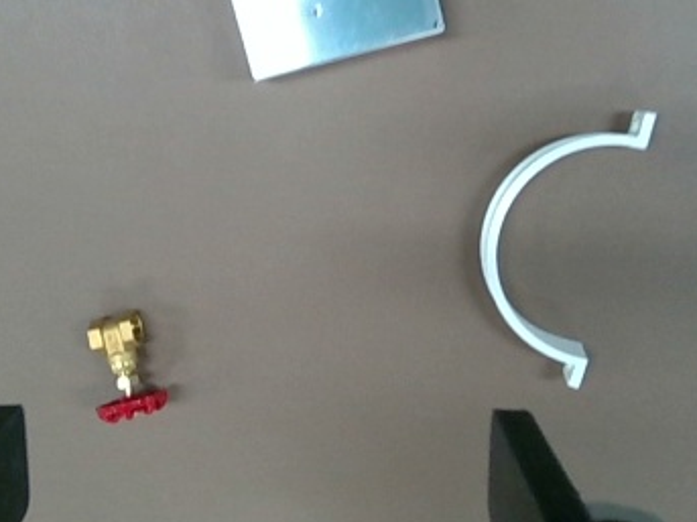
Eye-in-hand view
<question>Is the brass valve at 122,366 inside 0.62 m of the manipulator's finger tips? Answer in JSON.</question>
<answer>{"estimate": true}</answer>
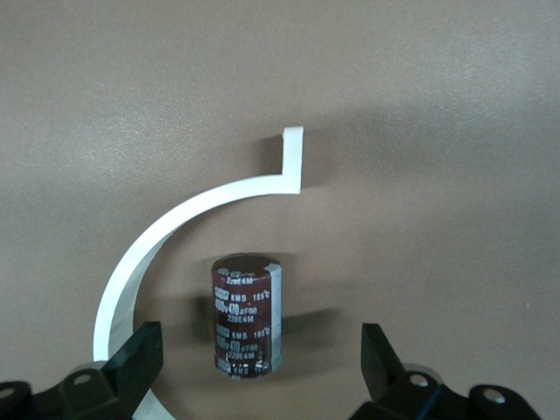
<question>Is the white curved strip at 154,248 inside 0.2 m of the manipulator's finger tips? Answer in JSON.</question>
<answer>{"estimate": true}</answer>
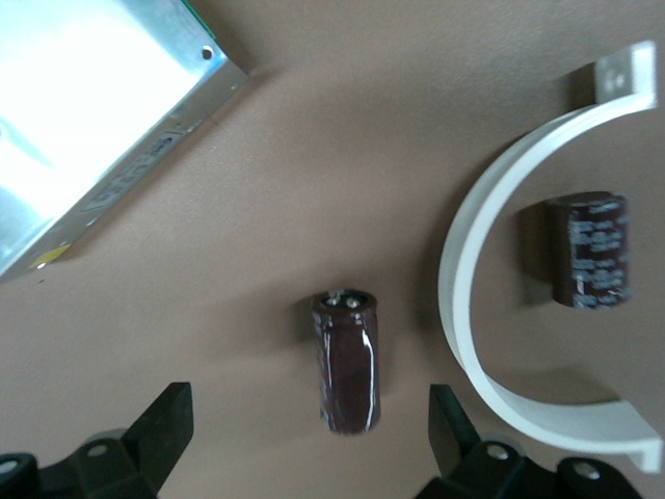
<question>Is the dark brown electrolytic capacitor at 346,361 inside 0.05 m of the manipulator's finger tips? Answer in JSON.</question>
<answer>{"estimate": true}</answer>
